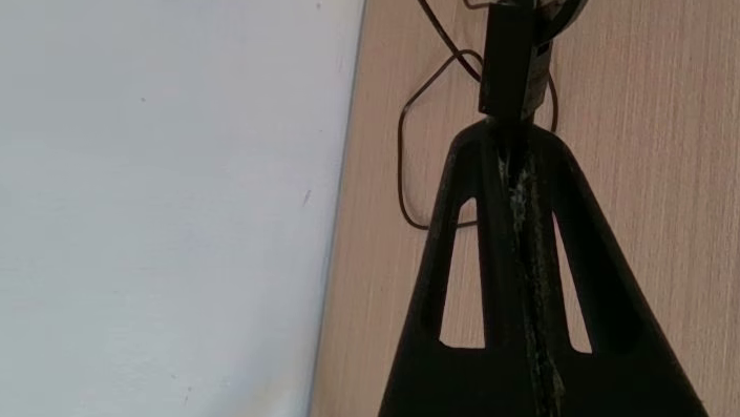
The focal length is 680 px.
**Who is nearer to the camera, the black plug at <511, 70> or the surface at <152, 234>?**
The black plug at <511, 70>, it seems.

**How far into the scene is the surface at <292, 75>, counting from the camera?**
Estimated at 59.7 cm.

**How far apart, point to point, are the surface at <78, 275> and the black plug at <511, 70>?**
43.9 cm

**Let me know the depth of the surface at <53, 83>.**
It's roughly 47.6 cm from the lens.

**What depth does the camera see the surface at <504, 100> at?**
The depth is 12.2 cm.

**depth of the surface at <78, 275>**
About 49.2 cm.

